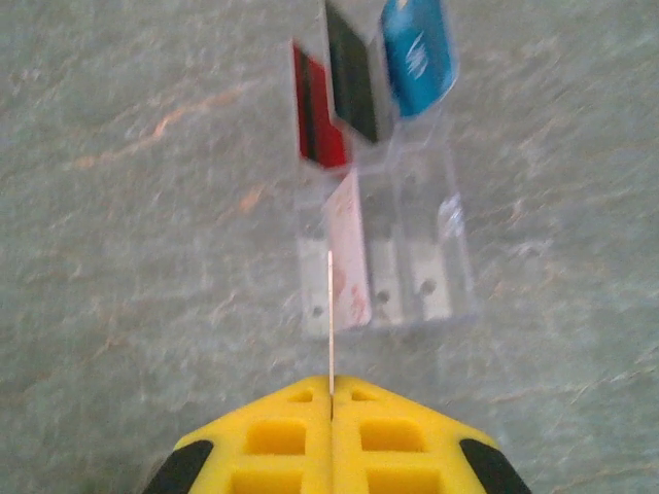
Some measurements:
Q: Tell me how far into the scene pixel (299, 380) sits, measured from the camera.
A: ~27.5 cm
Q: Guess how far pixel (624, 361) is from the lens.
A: ~24.0 cm
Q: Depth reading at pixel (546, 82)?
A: ~29.2 cm
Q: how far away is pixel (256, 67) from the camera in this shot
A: ~34.5 cm
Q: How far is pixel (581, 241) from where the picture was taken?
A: ~26.1 cm
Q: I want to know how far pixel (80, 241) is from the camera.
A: ~33.7 cm
